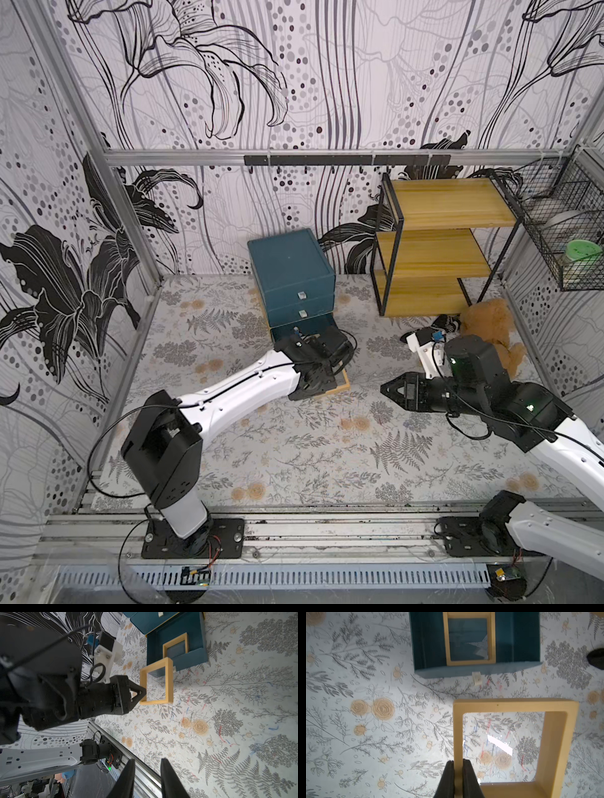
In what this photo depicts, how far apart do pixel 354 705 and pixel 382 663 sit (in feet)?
0.292

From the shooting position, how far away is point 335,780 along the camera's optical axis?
19.5cm

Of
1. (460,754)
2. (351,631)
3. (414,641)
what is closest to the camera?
(460,754)

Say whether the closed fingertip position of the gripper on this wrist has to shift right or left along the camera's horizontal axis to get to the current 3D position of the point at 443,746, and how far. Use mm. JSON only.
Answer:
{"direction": "left", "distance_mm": 27}

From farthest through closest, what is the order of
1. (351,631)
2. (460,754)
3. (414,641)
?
(351,631), (414,641), (460,754)

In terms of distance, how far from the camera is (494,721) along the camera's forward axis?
217mm

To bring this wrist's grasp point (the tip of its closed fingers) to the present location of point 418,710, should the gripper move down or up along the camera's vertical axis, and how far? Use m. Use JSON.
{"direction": "up", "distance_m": 0.041}

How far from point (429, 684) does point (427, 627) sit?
0.322ft

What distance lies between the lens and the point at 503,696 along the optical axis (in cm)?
21.6

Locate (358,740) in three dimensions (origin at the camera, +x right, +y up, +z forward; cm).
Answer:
(-18.4, -6.0, 19.4)

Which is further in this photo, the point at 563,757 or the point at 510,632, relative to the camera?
the point at 510,632

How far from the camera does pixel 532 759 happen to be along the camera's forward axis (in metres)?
0.233

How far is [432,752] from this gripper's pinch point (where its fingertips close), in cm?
13.0

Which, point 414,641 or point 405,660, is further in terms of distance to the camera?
point 405,660

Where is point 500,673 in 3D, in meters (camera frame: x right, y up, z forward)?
(0.087, 0.060, 0.210)

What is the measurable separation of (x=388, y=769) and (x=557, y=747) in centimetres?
26.1

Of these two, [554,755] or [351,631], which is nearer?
[554,755]

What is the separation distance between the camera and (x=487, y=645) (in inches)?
7.97

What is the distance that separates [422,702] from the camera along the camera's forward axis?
0.201m

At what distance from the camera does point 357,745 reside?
0.638 feet

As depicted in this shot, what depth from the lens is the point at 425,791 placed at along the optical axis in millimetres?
214

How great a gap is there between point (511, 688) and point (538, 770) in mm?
149

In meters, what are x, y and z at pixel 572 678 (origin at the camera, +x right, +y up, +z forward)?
(0.254, 0.055, 0.228)

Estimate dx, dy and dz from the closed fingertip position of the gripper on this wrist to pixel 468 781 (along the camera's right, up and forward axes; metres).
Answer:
(0.007, 0.005, -0.029)

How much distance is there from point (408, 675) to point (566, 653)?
0.330 m

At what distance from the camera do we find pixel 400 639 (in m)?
0.188

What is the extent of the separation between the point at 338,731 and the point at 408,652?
0.610 feet
